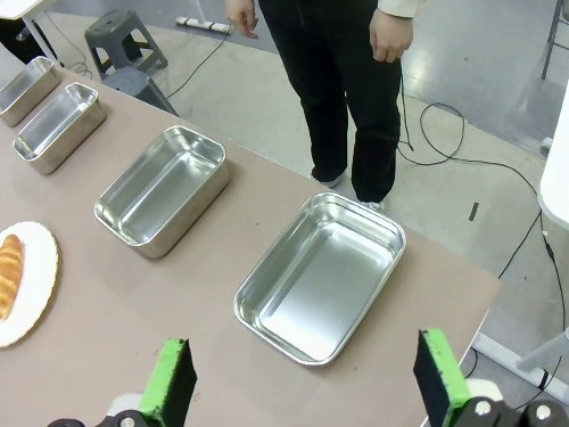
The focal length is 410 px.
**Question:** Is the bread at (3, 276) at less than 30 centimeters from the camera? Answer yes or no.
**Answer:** No

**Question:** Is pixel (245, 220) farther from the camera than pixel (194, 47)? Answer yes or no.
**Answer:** No

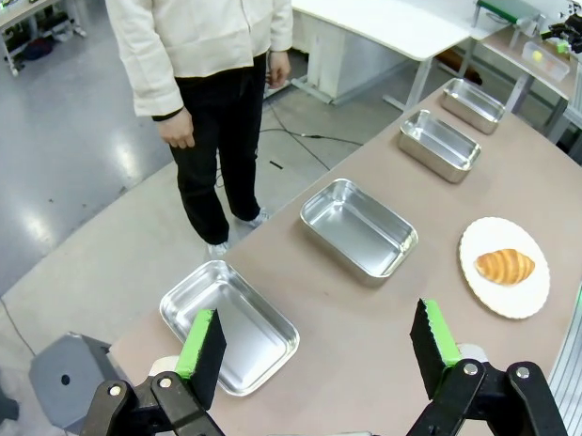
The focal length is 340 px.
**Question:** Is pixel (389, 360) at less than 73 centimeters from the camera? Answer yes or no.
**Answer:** Yes

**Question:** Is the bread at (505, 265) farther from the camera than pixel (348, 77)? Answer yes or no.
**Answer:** No

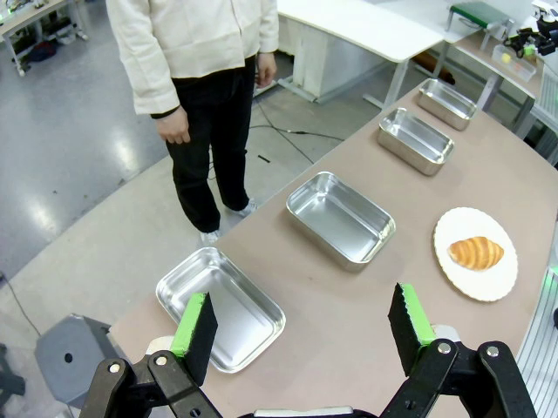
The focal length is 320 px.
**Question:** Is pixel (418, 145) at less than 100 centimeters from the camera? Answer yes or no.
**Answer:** Yes

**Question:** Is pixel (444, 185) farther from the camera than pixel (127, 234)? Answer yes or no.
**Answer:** No

